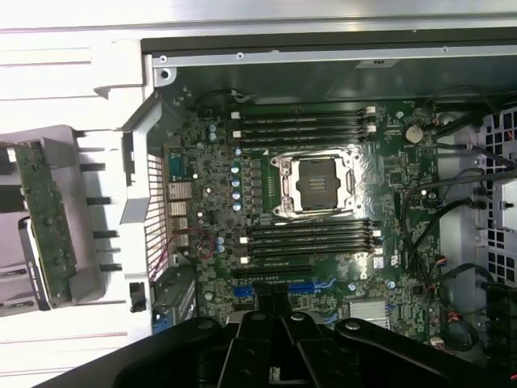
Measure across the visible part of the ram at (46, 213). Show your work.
True size: about 16.4 cm
Endpoints: (30, 142), (66, 300)
Size in the image = sqrt((66 - 30)^2 + (300 - 142)^2) = 162 px
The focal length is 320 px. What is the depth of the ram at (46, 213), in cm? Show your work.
Distance from the camera = focal length * true size / size in the image = 320 * 16.4 / 162 = 32.4 cm
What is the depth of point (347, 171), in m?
0.361
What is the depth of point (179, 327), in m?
0.099
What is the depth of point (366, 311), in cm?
36.2
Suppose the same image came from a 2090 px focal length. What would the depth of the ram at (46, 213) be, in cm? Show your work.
Distance from the camera = focal length * true size / size in the image = 2090 * 16.4 / 162 = 211.6 cm
